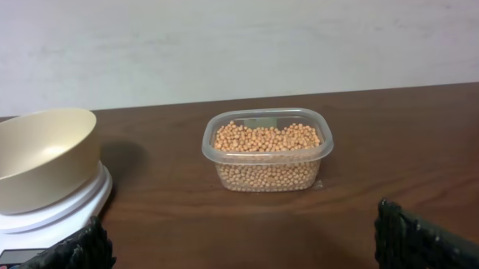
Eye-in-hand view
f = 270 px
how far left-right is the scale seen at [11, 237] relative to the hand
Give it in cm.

24.5 cm left

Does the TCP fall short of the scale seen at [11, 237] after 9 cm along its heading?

Yes

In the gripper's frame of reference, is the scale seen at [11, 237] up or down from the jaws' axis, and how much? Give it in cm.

14.8 cm down

